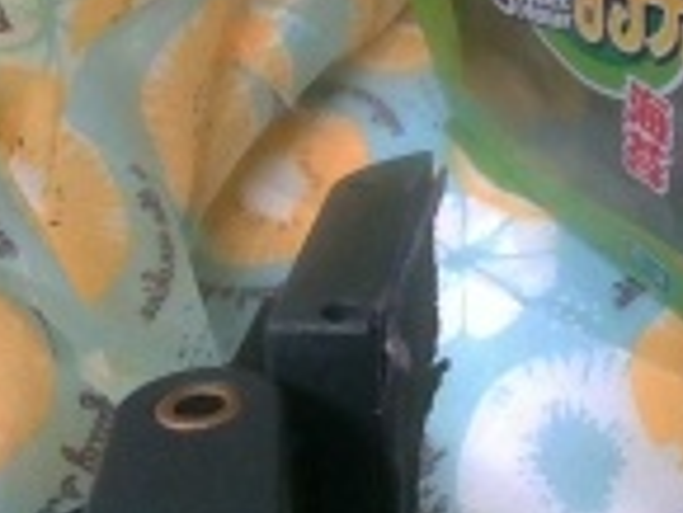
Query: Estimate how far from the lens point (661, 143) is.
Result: That's 15.8 cm.
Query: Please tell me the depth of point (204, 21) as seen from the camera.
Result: About 19.9 cm.
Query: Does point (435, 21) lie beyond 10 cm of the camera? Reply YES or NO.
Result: YES
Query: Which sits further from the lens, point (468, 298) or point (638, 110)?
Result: Point (468, 298) is farther.
